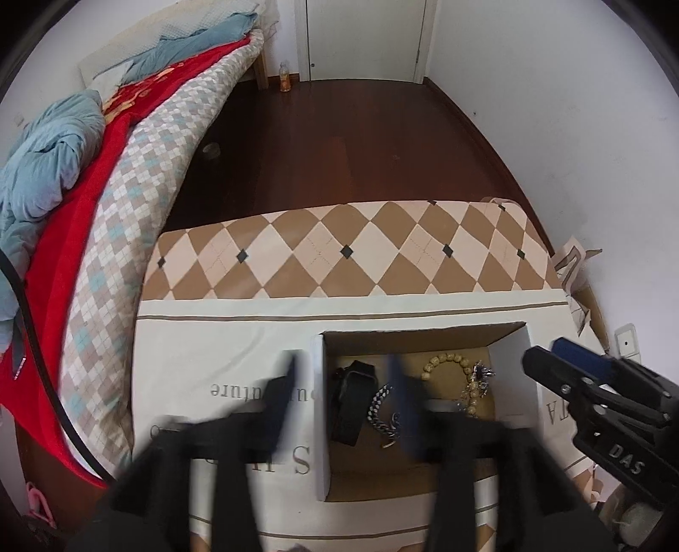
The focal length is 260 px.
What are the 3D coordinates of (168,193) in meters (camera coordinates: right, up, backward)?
(-0.328, 0.179, -0.391)

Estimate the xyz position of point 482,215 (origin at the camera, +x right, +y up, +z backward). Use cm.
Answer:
(19.7, 10.1, -31.6)

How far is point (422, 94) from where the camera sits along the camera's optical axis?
4.589 ft

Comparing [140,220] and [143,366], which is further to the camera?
[140,220]

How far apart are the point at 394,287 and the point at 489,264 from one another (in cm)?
13.2

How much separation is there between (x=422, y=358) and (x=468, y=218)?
20.1 cm

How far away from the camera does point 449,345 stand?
222 millimetres

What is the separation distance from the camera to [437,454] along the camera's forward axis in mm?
64

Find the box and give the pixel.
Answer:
[515,370]

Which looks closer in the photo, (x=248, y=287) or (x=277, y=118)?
(x=248, y=287)

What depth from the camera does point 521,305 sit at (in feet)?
0.86

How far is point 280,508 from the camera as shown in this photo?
171 mm

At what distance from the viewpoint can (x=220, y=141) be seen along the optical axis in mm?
1100

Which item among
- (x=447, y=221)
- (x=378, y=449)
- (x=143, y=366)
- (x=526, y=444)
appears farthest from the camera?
(x=447, y=221)

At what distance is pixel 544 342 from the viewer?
24.1 centimetres

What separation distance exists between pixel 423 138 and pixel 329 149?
1.621 feet

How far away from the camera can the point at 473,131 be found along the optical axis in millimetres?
1113

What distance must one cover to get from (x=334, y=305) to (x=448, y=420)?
0.641ft
